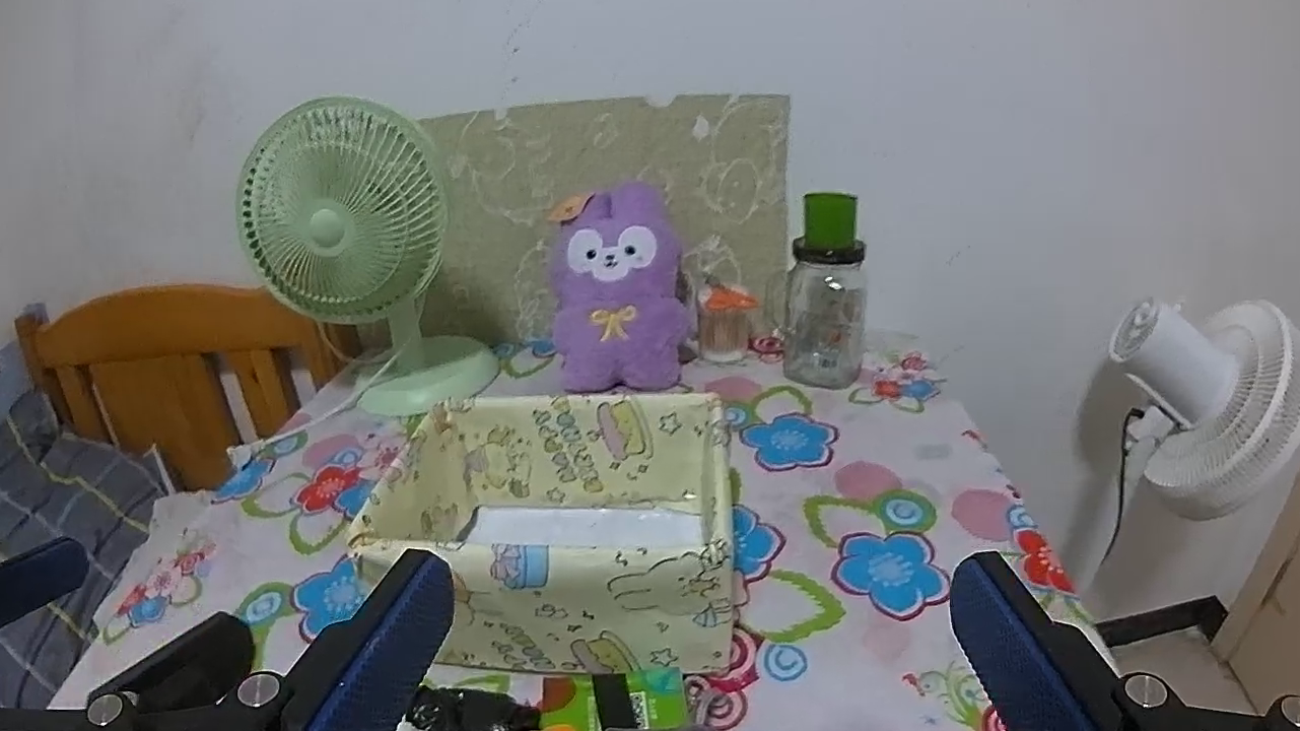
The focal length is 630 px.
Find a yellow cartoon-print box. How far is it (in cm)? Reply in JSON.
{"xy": [579, 517], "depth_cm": 42.7}
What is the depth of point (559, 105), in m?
0.632
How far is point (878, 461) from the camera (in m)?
0.497
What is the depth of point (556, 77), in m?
0.619
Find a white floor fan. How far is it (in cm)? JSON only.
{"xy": [1233, 384], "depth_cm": 53.2}
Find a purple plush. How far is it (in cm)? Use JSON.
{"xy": [613, 265], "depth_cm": 61.0}
